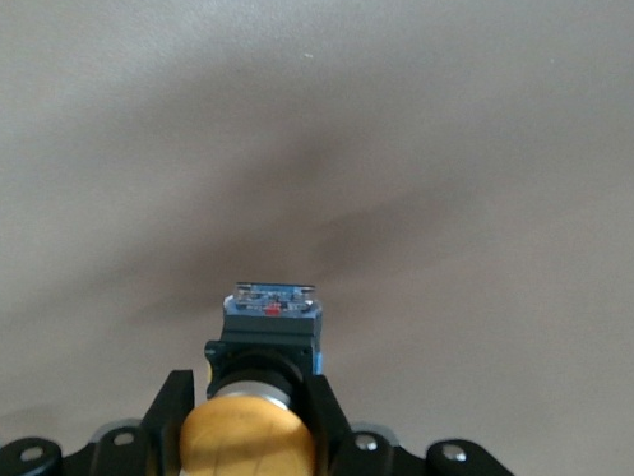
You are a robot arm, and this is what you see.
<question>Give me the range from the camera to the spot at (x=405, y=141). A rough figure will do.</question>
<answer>I'd estimate 9 in.</answer>
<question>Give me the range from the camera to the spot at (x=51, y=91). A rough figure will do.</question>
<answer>I'd estimate 8 in.</answer>
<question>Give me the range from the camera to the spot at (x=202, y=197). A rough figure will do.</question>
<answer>I'd estimate 9 in.</answer>
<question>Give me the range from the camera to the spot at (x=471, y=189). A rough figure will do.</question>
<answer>I'd estimate 9 in.</answer>
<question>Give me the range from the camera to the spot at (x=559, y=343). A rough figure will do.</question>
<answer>I'd estimate 11 in.</answer>
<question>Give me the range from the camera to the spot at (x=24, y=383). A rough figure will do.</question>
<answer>I'd estimate 10 in.</answer>
